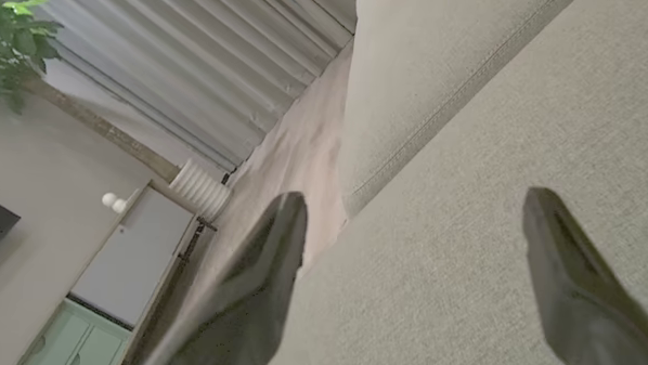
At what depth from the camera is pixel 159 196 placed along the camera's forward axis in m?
3.205

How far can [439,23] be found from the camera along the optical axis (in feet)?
2.228

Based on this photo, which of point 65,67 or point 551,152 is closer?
point 551,152

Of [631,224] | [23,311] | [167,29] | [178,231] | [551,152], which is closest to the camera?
[631,224]

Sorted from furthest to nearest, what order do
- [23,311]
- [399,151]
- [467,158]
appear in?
[23,311]
[399,151]
[467,158]

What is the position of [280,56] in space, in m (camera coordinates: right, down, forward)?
(-0.306, -0.900, 3.880)

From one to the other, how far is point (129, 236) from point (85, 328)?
585 mm

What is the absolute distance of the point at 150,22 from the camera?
387.6 cm

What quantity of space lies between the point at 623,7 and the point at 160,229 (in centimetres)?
295.7

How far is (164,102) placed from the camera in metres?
4.142

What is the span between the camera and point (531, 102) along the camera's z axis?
331 mm

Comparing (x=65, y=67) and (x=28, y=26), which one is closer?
(x=28, y=26)

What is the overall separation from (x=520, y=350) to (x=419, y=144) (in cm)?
42.4

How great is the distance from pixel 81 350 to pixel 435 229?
92.64 inches

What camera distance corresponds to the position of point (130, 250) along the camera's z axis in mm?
2807

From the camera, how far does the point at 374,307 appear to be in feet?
1.096

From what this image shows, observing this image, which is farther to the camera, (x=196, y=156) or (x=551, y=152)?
(x=196, y=156)

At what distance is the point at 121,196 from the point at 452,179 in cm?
340.8

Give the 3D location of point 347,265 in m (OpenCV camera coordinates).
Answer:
(0.019, 0.065, 0.420)

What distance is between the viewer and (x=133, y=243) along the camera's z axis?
9.400 ft

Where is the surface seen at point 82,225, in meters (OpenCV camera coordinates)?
(-1.332, 0.239, 3.224)

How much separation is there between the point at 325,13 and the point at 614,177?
144.12 inches

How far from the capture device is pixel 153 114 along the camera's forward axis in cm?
419.2
